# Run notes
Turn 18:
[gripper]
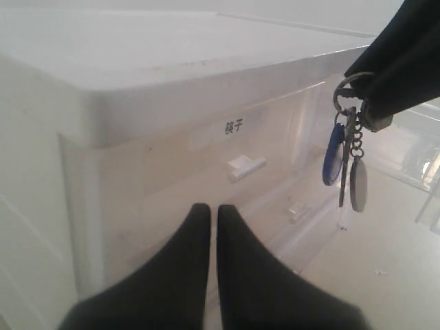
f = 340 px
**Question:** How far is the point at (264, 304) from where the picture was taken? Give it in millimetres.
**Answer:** Roughly 60 mm from the viewpoint.

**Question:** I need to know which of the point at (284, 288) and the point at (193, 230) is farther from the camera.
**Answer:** The more distant is the point at (193, 230).

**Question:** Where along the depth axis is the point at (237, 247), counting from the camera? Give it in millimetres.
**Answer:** 86 mm, roughly.

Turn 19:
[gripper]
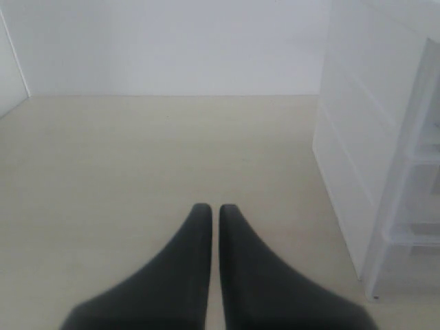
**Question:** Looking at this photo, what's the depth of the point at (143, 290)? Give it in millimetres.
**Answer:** 63 mm from the camera.

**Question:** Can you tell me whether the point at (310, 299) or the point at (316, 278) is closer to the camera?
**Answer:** That's the point at (310, 299).

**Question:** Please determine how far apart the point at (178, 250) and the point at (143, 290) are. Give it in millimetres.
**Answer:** My estimate is 21 mm.

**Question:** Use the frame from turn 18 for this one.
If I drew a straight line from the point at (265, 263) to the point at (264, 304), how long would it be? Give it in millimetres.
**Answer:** Straight line: 18 mm.

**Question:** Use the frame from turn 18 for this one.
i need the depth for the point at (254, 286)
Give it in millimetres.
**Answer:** It's roughly 69 mm from the lens.

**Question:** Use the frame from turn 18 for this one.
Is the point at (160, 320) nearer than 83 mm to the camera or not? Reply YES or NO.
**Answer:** YES

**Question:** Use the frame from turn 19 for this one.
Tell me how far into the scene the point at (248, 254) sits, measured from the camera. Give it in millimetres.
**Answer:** Depth: 82 mm.

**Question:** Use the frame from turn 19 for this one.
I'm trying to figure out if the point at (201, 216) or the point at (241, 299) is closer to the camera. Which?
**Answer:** That would be the point at (241, 299).

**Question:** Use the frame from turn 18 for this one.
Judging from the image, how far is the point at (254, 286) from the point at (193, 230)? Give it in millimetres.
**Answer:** I get 30 mm.

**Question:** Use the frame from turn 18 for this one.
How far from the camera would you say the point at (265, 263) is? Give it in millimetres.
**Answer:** Close to 78 mm.

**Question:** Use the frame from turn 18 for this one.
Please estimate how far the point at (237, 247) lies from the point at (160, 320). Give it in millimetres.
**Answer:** It comes to 37 mm.

